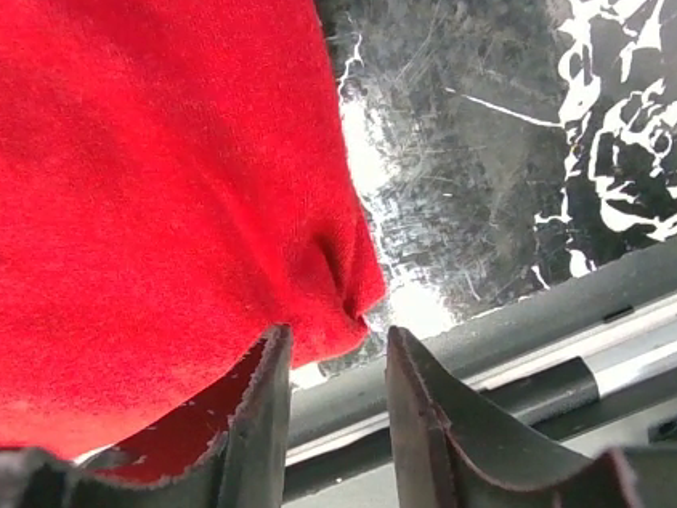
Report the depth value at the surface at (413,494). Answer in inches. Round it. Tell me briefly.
The camera sees the surface at (413,494) at a depth of 4 in.
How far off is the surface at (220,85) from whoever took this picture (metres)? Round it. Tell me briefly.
The z-distance from the camera to the surface at (220,85) is 0.13 m.
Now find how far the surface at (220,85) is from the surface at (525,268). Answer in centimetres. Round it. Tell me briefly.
Going straight from the surface at (525,268) to the surface at (220,85) covers 10 cm.
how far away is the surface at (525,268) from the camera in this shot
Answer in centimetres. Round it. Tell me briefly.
The estimated depth of the surface at (525,268) from the camera is 18 cm.
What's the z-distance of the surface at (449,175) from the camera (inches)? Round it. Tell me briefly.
The surface at (449,175) lies at roughly 6 in from the camera.
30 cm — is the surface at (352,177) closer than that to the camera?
yep
